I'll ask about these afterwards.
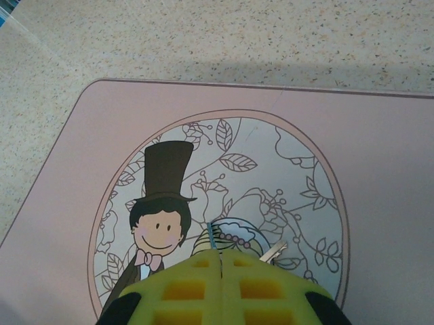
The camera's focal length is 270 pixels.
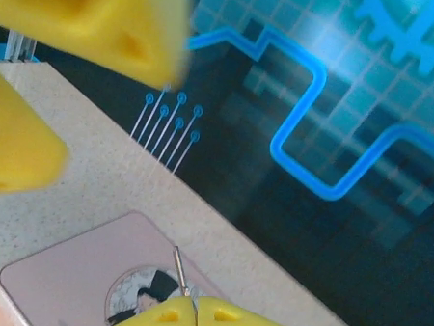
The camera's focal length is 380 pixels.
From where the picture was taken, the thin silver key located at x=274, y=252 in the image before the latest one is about 17.9 centimetres away.
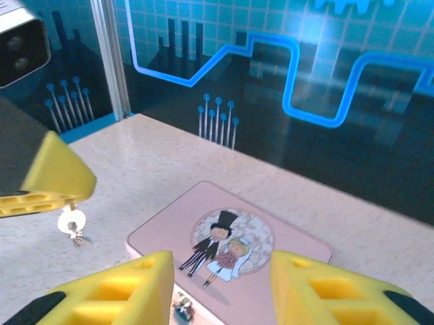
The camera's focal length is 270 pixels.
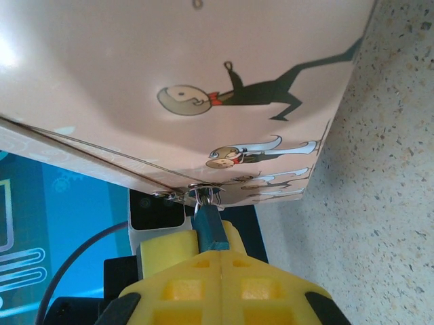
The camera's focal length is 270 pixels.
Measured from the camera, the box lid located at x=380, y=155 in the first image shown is 18.1 centimetres away.
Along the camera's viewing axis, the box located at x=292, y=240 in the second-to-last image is 37.6 centimetres out.
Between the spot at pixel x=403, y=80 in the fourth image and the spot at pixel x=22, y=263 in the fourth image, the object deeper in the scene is the spot at pixel x=22, y=263 in the fourth image.
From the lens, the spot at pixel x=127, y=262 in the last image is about 17.9 centimetres away.
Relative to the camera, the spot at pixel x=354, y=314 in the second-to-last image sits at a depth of 5.9 centimetres.
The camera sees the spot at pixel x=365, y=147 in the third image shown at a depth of 52.4 centimetres.
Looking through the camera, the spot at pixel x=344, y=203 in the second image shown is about 55.9 centimetres away.
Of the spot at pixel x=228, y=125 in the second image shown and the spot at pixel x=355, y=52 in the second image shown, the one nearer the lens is the spot at pixel x=355, y=52 in the second image shown.
